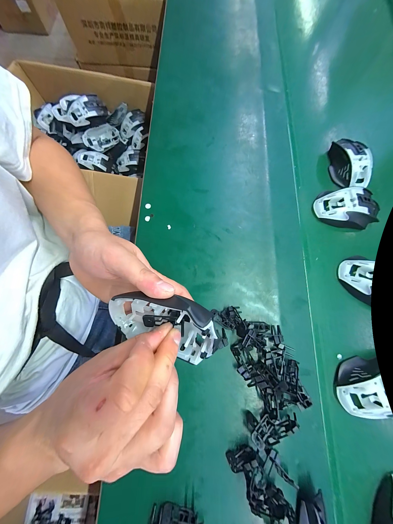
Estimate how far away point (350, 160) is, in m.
0.338
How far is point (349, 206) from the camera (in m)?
0.309
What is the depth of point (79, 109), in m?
0.532
